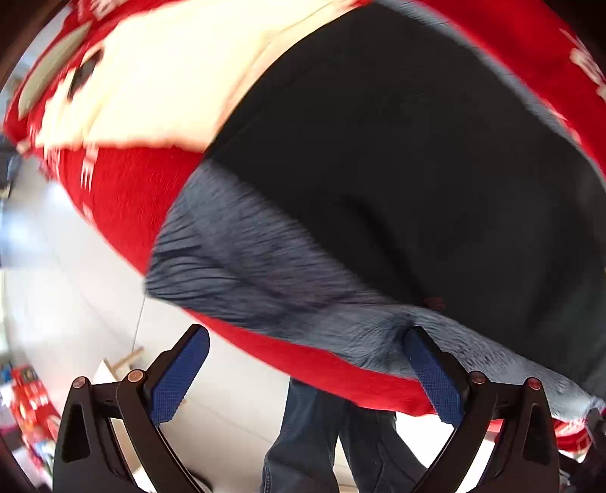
ok so the spot at pixel 109,295 and the spot at pixel 490,315, which one is further away from the camera in this shot
Return JSON. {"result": "spot at pixel 109,295"}
How long would a straight line from the spot at pixel 392,121 to the spot at pixel 434,179 be (inches)? Return JSON. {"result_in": 1.5}
Which is at less depth: the spot at pixel 164,286 or the spot at pixel 434,179? Return JSON. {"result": "spot at pixel 164,286"}
depth from camera for the spot at pixel 341,150
In inches, please. Return JSON. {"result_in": 4.0}
Looking at this photo, what's the depth of the spot at pixel 392,121 (inches)? Return JSON. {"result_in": 4.1}
Judging from the image, how far is the spot at pixel 341,150 from the spot at pixel 490,315 (inches)? Return JSON. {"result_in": 5.0}
